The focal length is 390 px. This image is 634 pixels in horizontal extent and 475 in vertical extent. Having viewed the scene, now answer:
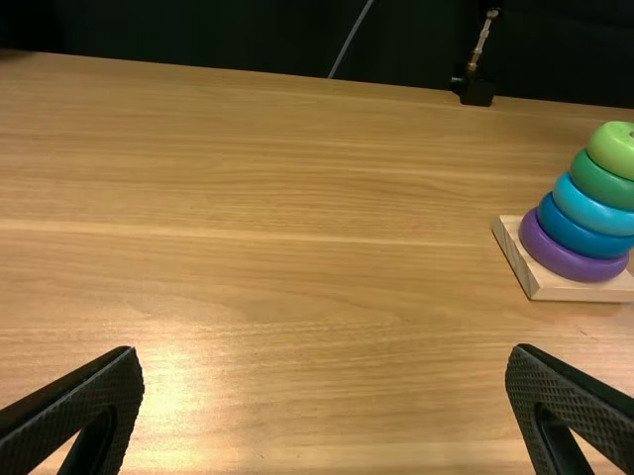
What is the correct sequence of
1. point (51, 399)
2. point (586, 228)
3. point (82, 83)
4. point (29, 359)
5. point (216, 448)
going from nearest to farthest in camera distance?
point (51, 399) < point (216, 448) < point (29, 359) < point (586, 228) < point (82, 83)

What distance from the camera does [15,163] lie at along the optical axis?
0.342 metres

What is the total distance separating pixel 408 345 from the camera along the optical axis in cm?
24.9

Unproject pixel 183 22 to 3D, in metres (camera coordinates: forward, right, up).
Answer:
(0.530, -0.189, 0.295)

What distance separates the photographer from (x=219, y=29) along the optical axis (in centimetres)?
54.0

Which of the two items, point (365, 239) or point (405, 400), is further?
point (365, 239)

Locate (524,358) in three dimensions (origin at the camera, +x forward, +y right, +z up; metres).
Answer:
(0.076, 0.040, -0.024)

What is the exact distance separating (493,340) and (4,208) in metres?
0.376

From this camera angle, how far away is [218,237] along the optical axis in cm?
30.2

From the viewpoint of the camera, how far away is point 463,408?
22.1 cm

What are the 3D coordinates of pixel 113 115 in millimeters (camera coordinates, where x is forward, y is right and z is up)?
(426, -230, 133)

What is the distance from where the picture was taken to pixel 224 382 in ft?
0.710

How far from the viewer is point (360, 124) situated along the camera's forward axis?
478mm

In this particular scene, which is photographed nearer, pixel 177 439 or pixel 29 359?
pixel 177 439

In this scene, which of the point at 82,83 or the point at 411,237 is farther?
the point at 82,83

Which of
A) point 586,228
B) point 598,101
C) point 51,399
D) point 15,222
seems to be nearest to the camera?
point 51,399

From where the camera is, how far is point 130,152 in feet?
1.229

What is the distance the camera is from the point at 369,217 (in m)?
0.343

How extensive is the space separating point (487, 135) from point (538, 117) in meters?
0.132

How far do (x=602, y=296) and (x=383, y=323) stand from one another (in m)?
0.172

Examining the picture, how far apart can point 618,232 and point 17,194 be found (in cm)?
45.0

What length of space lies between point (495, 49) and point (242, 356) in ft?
2.276

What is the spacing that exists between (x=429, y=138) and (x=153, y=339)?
0.381 meters
